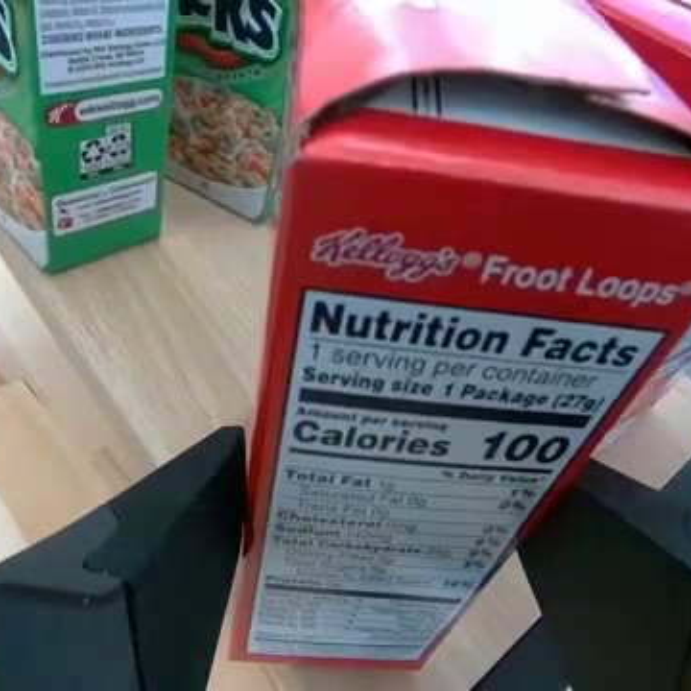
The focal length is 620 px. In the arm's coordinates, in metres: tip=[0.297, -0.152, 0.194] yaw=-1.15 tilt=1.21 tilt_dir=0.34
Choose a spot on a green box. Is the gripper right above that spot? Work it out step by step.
Green box: at (233, 31)
Spot straight below the gripper: (381, 455)
Gap right in the picture ≈ -0.044 m
Gap up in the picture ≈ 0.150 m
Picture right, in the arm's axes = (cos(yaw), sin(yaw)) = (cos(-1.15), sin(-1.15)) = (0.408, -0.913)
Picture up, in the arm's axes = (-sin(yaw), cos(yaw)) = (0.913, 0.408)
Move = gap right * picture right + gap up * picture up = -0.044 * (0.408, -0.913) + 0.150 * (0.913, 0.408) = (0.119, 0.101) m
Target = tip + move = (0.297, -0.152) + (0.119, 0.101) = (0.416, -0.051) m
Distance to move = sqrt(0.119^2 + 0.101^2) = 0.156 m
Lined up (within 0.02 m)? 0.156 >= 0.02, so no
